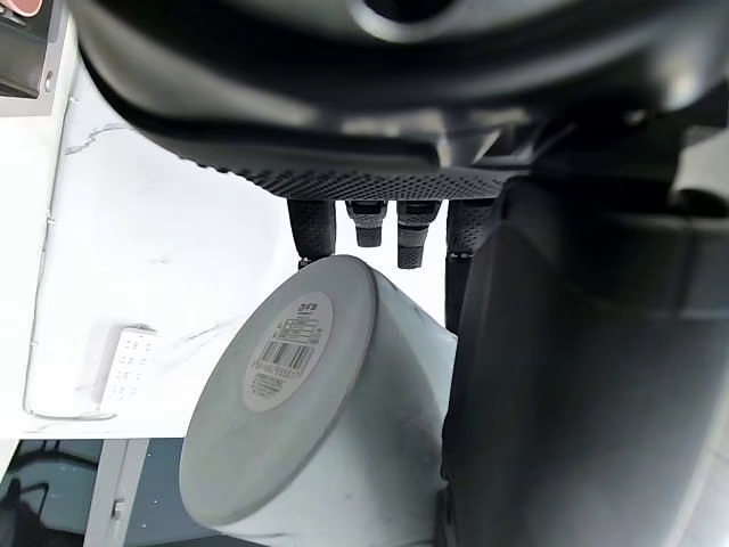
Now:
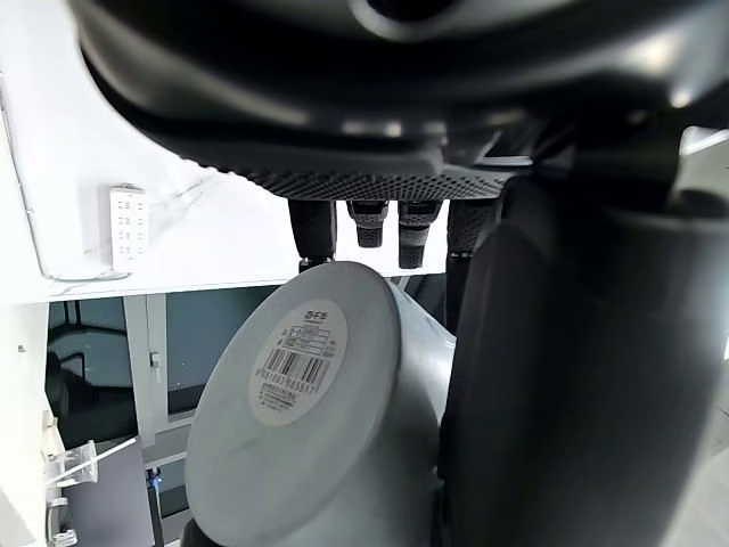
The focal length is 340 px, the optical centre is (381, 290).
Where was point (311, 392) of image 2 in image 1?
moved
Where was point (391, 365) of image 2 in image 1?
moved
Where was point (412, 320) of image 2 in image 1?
moved
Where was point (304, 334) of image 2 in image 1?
moved
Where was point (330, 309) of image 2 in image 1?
moved
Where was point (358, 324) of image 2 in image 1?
moved
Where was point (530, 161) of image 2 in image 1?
on the gripper
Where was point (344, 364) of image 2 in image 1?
moved
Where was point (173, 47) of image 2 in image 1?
on the gripper
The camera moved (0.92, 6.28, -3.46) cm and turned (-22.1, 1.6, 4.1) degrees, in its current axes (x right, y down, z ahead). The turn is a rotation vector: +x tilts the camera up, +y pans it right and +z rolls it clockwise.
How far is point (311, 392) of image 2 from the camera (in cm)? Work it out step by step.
Match in image 1: it moved, so can't triangulate
Estimated depth: about 7.7 cm
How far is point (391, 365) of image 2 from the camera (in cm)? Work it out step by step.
Match in image 1: it moved, so can't triangulate
Estimated depth: about 6.9 cm
